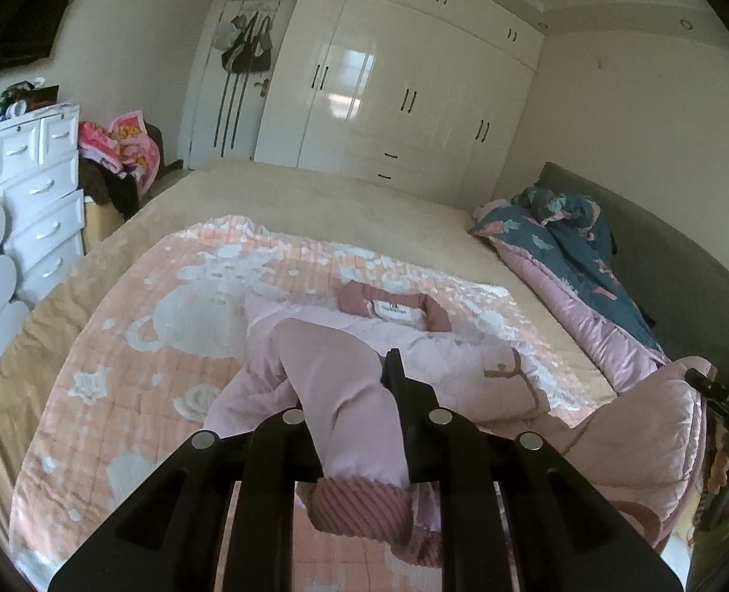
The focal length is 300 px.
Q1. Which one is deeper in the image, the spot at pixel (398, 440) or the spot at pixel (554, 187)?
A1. Probably the spot at pixel (554, 187).

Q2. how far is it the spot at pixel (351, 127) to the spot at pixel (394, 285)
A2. Just about 7.0 feet.

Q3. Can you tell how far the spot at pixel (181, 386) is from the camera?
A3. Roughly 1.1 feet.

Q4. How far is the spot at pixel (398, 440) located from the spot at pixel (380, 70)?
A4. I'd say 9.0 feet.

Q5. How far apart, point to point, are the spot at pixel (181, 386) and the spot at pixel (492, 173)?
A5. I'd say 10.3 feet.

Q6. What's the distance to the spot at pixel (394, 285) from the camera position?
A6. That's 2.4 feet.

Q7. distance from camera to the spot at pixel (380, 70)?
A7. The camera is 6.5 feet from the spot at pixel (380, 70).

